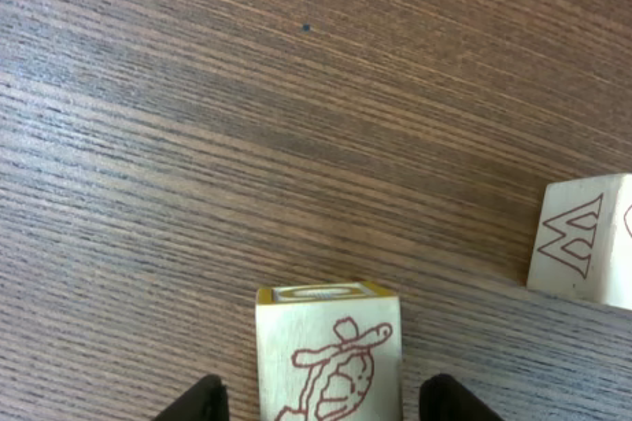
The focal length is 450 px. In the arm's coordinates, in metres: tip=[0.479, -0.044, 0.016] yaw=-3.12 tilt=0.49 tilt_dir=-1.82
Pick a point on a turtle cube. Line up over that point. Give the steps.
Turtle cube: at (329, 365)
Where the gripper would land: (328, 398)
Offset right in the image ≈ -0.001 m
Offset up in the image ≈ 0.008 m
Image right, in the arm's axes = (cos(yaw), sin(yaw)) = (cos(-3.12), sin(-3.12)) = (-1.000, -0.022)
Image up, in the arm's axes = (-sin(yaw), cos(yaw)) = (0.022, -1.000)
Move = offset right * image right + offset up * image up = -0.001 * (-1.000, -0.022) + 0.008 * (0.022, -1.000) = (0.001, -0.008) m
Goal = tip + move = (0.479, -0.044) + (0.001, -0.008) = (0.480, -0.052) m
Distance to move = sqrt(0.001^2 + (-0.008)^2) = 0.008 m
Lined up before moving (within 0.02 m)? 0.008 < 0.02, so yes
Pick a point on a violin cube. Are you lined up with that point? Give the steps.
Violin cube: at (628, 250)
Where the gripper would land: (328, 398)
Offset right in the image ≈ 0.068 m
Offset up in the image ≈ 0.033 m
Image right, in the arm's axes = (cos(yaw), sin(yaw)) = (cos(-3.12), sin(-3.12)) = (-1.000, -0.022)
Image up, in the arm's axes = (-sin(yaw), cos(yaw)) = (0.022, -1.000)
Move = offset right * image right + offset up * image up = 0.068 * (-1.000, -0.022) + 0.033 * (0.022, -1.000) = (-0.067, -0.034) m
Goal = tip + move = (0.479, -0.044) + (-0.067, -0.034) = (0.412, -0.078) m
Distance to move = sqrt((-0.067)^2 + (-0.034)^2) = 0.075 m
Lined up (within 0.02 m)? 0.075 >= 0.02, so no
